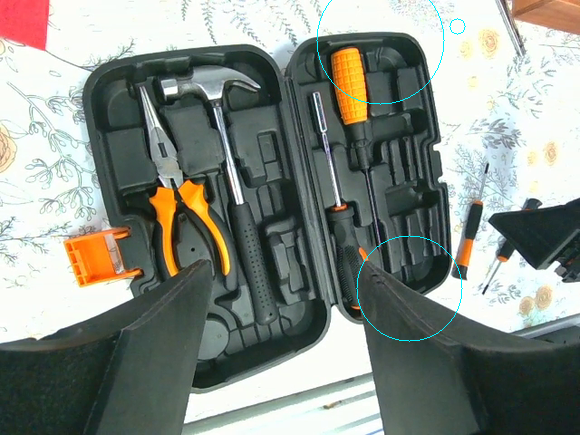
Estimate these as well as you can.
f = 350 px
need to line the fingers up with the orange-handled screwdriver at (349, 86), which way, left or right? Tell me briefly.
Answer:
It's right for the orange-handled screwdriver at (349, 86).
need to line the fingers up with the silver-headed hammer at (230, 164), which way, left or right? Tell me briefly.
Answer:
Left, no doubt.
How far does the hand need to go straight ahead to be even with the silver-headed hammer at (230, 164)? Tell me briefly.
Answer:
Around 12.7 cm to go.
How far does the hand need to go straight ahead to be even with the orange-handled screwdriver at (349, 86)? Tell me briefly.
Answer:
About 20.0 cm.
